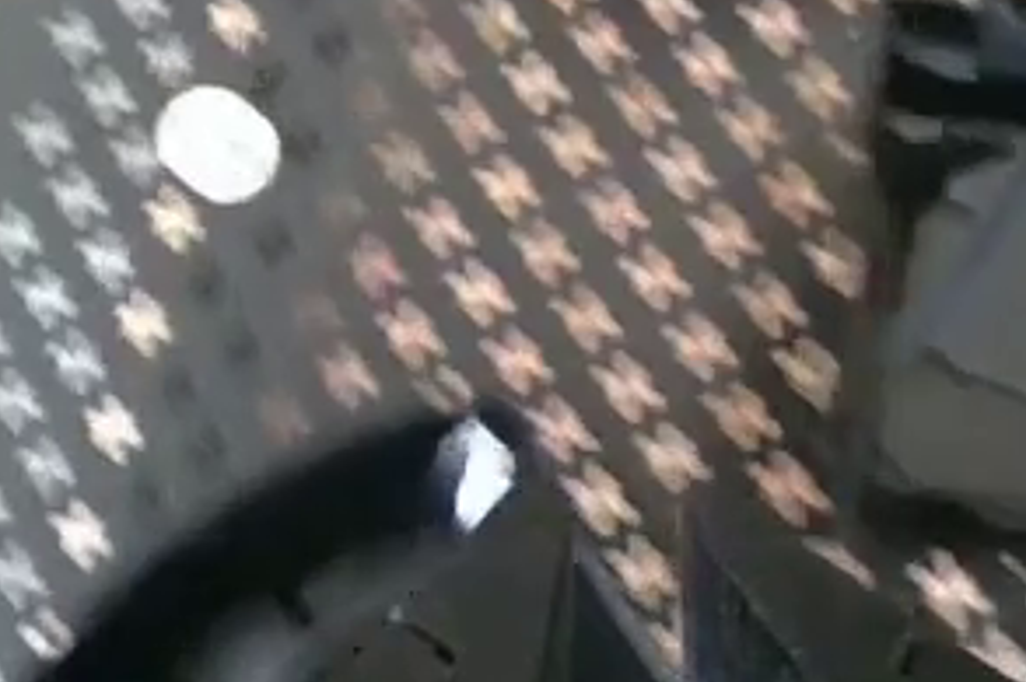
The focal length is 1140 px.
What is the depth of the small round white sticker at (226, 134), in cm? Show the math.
Physical span: about 1.6 cm
Endpoints: (181, 180), (255, 106)
Span in pixels = sqrt((255 - 181)^2 + (180 - 106)^2) = 105 px
Depth = focal length * physical span / span in pixels = 1140 * 1.6 / 105 = 17.4 cm
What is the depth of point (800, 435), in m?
0.15
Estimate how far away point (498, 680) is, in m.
0.07
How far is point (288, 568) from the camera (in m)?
0.16
